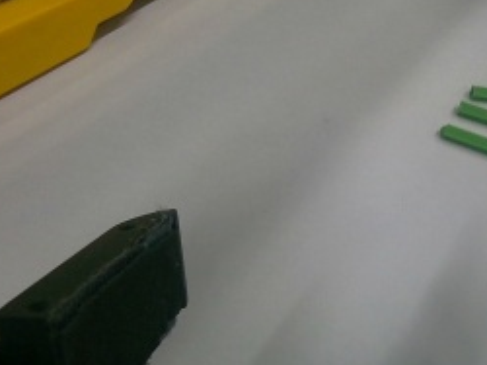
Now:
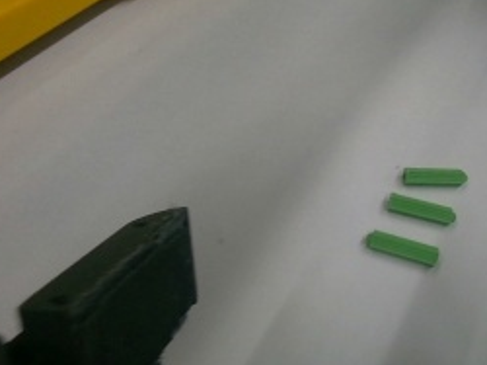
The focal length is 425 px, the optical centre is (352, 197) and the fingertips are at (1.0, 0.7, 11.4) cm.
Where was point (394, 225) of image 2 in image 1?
[463, 124]
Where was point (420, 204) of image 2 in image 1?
[486, 111]
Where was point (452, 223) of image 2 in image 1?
out of view
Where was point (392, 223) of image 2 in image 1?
[461, 123]
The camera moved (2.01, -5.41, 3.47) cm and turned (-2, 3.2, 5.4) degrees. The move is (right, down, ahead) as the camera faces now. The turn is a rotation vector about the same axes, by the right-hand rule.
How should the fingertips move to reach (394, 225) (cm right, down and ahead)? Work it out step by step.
In image 1: (463, 124)
Lens distortion: small
Corrected for the turn = (463, 124) rotated by (2, -3.2, -5.4) degrees = (431, 101)
Parallax in y = 101 - 225 = -124 px
Pixels from centre = 101 - 197 = -96 px
Depth = (focal length · move down - pixels from centre · move ahead) / parallax = (425 · (-5.41) - (-96) · 3.47) / (-124) = (-2299.25 - (-333.12)) / (-124) = -1966.13 / (-124) = 15.9 cm
Right of the camera = (x - centre x) · depth / focal length = (394 - 352) · 15.9 / 425 = 1.6 cm
Down from the camera = (y - centre y) · depth / focal length = (225 - 197) · 15.9 / 425 = 1.0 cm
From the fingertips = (right, down, depth) - fingertips = (1.6, 1.0, 15.9) - (1.0, 0.7, 11.4) = (0.6, 0.3, 4.5) cm
Between the fingers? no
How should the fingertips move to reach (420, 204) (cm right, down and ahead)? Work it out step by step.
In image 1: (486, 111)
Lens distortion: small
Corrected for the turn = (486, 111) rotated by (2, -3.2, -5.4) degrees = (452, 86)
Parallax in y = 86 - 204 = -118 px
Pixels from centre = 86 - 197 = -111 px
Depth = (focal length · move down - pixels from centre · move ahead) / parallax = (425 · (-5.41) - (-111) · 3.47) / (-118) = (-2299.25 - (-385.17)) / (-118) = -1914.08 / (-118) = 16.2 cm
Right of the camera = (x - centre x) · depth / focal length = (420 - 352) · 16.2 / 425 = 2.6 cm
Down from the camera = (y - centre y) · depth / focal length = (204 - 197) · 16.2 / 425 = 0.3 cm
From the fingertips = (right, down, depth) - fingertips = (2.6, 0.3, 16.2) - (1.0, 0.7, 11.4) = (1.6, -0.4, 4.8) cm
Between the fingers? no
